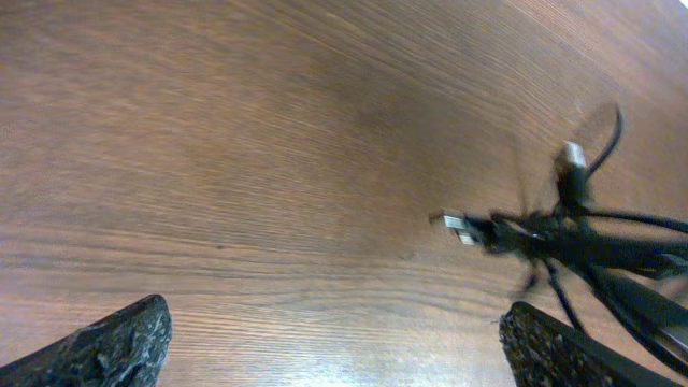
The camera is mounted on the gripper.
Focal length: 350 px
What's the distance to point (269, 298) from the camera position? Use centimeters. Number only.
21.5

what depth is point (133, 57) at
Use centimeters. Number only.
17.9

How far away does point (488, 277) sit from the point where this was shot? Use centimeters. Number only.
30.0

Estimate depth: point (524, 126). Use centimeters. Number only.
31.4

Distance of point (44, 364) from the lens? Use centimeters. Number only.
5.9

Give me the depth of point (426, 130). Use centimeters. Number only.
26.5

